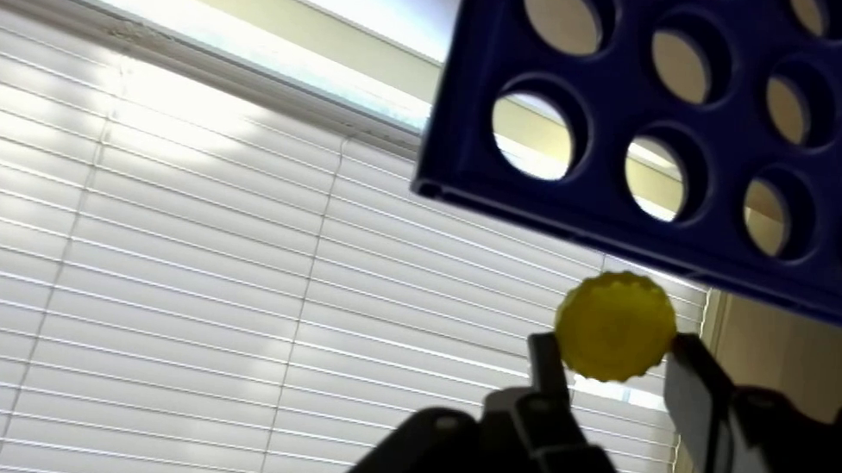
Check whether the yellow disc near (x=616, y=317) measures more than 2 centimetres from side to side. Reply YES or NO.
YES.
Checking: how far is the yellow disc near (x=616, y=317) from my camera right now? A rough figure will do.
About 16 centimetres.
